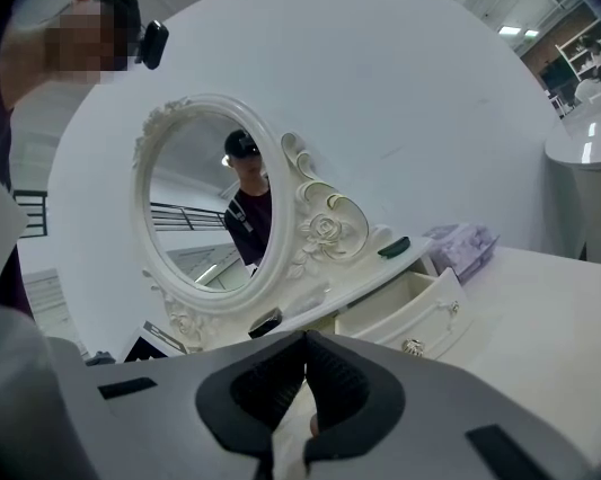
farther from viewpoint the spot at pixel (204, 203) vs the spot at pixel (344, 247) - the spot at pixel (204, 203)
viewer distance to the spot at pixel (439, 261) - 23.0 centimetres
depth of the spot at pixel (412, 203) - 36.8 centimetres
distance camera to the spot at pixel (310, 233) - 36.9 centimetres
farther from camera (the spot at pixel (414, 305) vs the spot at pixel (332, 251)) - the spot at pixel (332, 251)
